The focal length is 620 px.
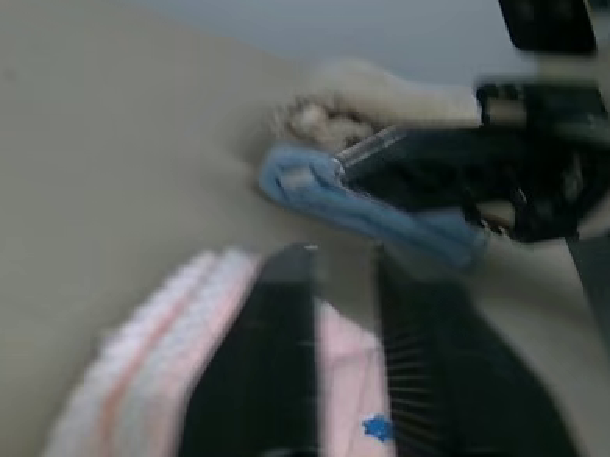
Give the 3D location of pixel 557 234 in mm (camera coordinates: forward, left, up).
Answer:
(239, -97, -2)

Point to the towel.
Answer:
(136,448)

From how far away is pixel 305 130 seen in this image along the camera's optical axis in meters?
0.409

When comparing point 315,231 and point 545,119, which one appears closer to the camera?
point 545,119

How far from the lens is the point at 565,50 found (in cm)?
22.8

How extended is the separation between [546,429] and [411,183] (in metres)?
0.160

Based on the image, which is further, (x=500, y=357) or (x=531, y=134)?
(x=531, y=134)

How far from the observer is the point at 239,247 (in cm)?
34.1

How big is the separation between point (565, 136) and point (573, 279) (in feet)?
0.830

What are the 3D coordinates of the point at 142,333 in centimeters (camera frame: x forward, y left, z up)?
(24.4, 6.5, -4.2)

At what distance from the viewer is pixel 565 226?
0.237 meters

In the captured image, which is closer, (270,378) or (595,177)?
(270,378)

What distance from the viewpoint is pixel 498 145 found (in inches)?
8.88

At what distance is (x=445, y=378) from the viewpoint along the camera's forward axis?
2.62 inches

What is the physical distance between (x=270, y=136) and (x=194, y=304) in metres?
0.253

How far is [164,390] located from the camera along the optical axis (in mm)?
221

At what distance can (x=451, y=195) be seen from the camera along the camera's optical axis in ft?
0.751
